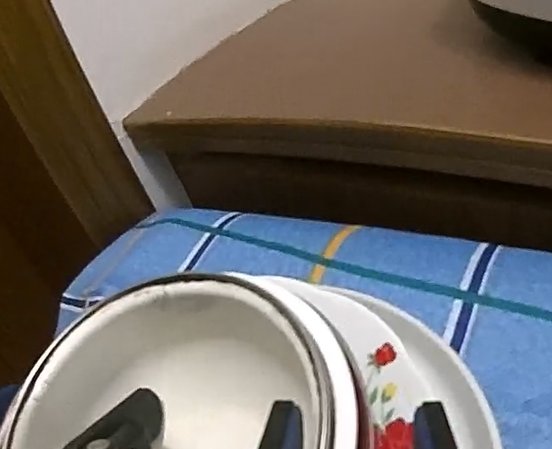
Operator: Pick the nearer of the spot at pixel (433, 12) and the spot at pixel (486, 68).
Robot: the spot at pixel (486, 68)
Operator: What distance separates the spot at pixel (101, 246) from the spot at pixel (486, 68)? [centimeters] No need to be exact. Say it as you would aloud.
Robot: thirty-one centimetres
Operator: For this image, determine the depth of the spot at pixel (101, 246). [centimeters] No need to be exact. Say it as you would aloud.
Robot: forty centimetres
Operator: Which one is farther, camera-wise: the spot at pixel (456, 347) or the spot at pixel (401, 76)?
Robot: the spot at pixel (401, 76)
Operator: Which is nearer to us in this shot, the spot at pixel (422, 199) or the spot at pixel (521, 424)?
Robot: the spot at pixel (521, 424)
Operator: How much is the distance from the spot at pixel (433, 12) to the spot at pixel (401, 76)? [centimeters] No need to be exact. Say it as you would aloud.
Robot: thirteen centimetres
